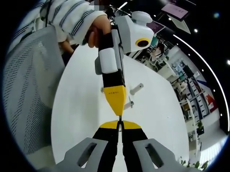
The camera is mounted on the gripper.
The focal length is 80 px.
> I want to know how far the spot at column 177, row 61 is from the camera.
Around 3.928 m.
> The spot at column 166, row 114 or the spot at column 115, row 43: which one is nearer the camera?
Going with the spot at column 115, row 43.
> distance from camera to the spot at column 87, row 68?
About 0.277 m from the camera.
